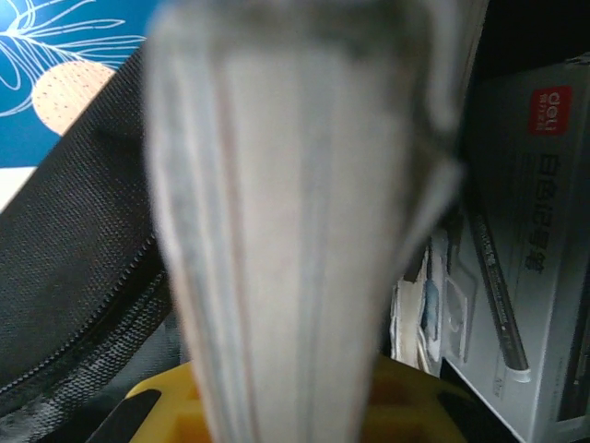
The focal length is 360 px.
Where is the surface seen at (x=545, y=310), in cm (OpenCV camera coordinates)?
(9.4, 3.4, 13.3)

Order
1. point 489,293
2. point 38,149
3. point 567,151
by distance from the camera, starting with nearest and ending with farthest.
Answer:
point 567,151 < point 489,293 < point 38,149

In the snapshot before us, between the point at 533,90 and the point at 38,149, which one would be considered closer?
the point at 533,90

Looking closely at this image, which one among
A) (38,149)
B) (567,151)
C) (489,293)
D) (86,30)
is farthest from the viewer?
(38,149)

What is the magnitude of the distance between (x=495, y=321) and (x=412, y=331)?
0.06 m

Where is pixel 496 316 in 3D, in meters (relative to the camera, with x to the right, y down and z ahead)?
(0.090, 0.042, 0.158)

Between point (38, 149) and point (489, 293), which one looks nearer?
point (489, 293)

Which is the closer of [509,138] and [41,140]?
[509,138]

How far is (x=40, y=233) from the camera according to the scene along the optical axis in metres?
0.10

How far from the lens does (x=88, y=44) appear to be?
494 millimetres

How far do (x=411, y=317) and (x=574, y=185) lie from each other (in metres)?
0.12

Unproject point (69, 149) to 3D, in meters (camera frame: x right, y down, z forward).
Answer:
(-0.064, -0.020, 0.104)

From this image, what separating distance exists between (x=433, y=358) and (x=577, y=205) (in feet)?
0.41

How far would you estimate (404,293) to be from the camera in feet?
0.71

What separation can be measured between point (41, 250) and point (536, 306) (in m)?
0.17

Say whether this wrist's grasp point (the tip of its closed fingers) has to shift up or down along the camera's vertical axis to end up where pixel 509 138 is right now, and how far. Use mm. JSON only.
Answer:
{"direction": "up", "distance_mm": 67}

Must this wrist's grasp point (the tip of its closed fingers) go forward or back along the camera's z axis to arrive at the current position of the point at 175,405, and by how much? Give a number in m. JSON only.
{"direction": "back", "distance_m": 0.033}

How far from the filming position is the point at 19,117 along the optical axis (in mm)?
546

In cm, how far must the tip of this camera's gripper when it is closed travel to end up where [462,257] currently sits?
12.0

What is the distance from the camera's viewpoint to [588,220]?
0.12 metres

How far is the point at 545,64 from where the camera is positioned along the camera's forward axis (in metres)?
0.13

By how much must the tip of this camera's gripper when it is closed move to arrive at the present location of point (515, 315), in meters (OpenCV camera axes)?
(0.090, 0.005, 0.053)

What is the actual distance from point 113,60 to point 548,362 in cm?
59.4

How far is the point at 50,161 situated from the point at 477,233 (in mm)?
170

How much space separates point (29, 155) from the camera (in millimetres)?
600

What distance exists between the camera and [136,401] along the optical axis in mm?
61

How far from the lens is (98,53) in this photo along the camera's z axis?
1.658ft
